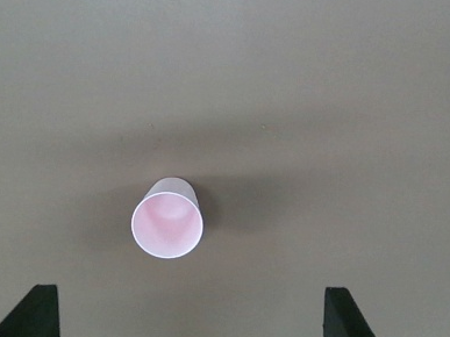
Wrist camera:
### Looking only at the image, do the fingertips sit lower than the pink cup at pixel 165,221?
Yes.

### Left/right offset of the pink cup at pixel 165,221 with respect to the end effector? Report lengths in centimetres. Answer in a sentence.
The lateral move that lines the hand up with the pink cup at pixel 165,221 is 5.9 cm to the left.

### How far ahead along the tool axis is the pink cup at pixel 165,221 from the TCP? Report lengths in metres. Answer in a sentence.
Along the tool axis, the pink cup at pixel 165,221 sits beyond the tool tip by 0.375 m.

